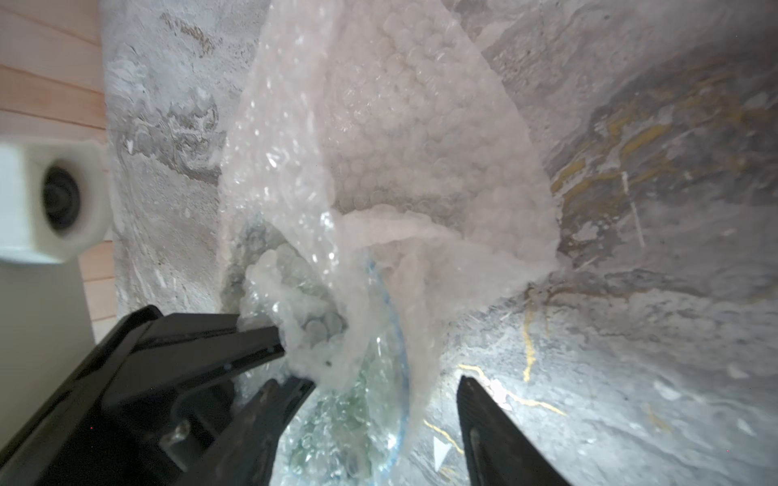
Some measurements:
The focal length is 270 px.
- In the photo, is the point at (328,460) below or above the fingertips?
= below
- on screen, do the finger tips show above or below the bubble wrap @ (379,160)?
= below
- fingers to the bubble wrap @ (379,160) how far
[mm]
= 115
